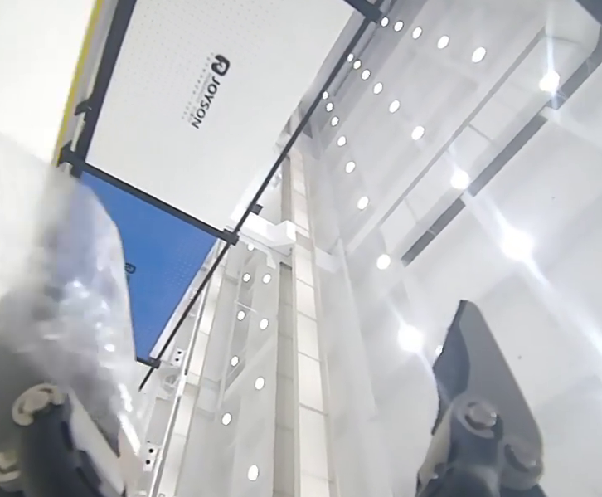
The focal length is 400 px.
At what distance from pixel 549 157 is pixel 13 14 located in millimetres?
6806

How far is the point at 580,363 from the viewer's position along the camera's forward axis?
476.0 cm

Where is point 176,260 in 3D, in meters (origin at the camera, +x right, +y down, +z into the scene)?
(-0.876, 0.085, 2.752)

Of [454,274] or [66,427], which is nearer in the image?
[66,427]

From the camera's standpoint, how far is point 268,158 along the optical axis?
241.0 centimetres

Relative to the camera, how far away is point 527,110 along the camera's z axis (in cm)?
629.5

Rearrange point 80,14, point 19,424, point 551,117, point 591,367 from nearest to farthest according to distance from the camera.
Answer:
point 19,424 < point 80,14 < point 591,367 < point 551,117

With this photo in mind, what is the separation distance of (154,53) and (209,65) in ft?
0.959

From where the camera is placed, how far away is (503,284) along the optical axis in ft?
19.028

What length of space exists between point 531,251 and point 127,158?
211.20 inches

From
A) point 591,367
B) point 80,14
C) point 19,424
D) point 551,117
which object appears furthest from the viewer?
point 551,117

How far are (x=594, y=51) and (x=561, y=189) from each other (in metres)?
1.971

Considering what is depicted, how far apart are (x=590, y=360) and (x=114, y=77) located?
557.8cm

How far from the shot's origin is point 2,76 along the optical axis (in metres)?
0.226

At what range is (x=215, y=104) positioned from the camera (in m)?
2.227

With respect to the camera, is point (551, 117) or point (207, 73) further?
point (551, 117)

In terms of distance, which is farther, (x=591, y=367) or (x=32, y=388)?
(x=591, y=367)

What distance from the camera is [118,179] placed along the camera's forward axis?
2.438 m

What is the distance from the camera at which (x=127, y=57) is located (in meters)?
2.092

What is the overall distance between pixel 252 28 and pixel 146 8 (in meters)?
0.538

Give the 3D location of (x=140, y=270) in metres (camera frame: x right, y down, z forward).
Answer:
(-1.157, 0.151, 2.786)

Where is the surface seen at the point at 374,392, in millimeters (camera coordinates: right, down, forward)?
(1289, 2508, 6807)

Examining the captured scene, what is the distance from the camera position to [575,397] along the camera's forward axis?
468.8 centimetres
